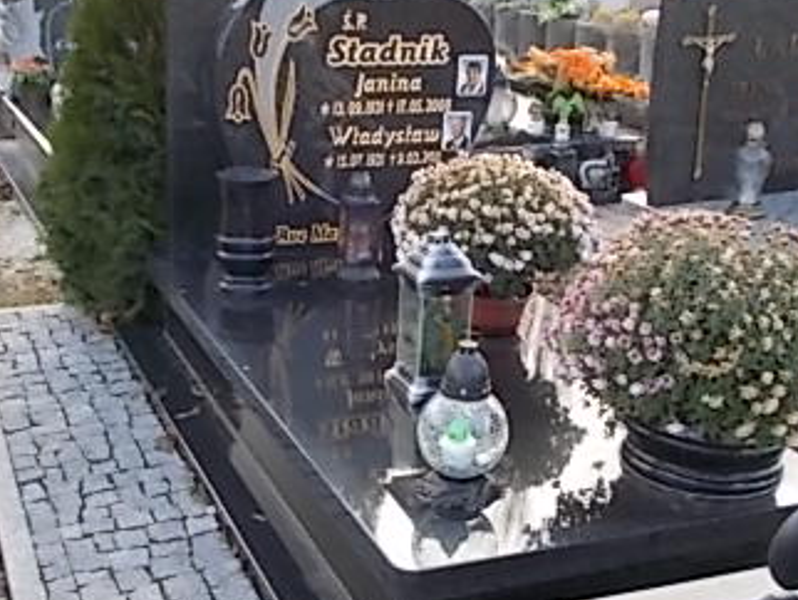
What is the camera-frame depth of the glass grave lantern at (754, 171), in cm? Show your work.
Edges: (755, 120), (749, 212)
Physical size across the line of sight ≈ 32.4 cm
Size in the image = √((755 − 749)² + (212 − 120)²) = 92 px
Focal length ≈ 1190 px
Depth = focal length × physical size ÷ size in the image = 1190 × 32.4 ÷ 92 = 419.1 cm
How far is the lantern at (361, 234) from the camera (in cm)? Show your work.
Edges: (363, 171), (359, 282)
Physical size across the line of sight ≈ 33.2 cm
Size in the image = √((363 − 359)² + (282 − 171)²) = 111 px
Depth = focal length × physical size ÷ size in the image = 1190 × 33.2 ÷ 111 = 355.9 cm
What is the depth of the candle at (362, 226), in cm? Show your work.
Edges: (363, 170), (360, 282)
Physical size across the line of sight ≈ 33.4 cm
Size in the image = √((363 − 360)² + (282 − 170)²) = 112 px
Depth = focal length × physical size ÷ size in the image = 1190 × 33.4 ÷ 112 = 354.9 cm
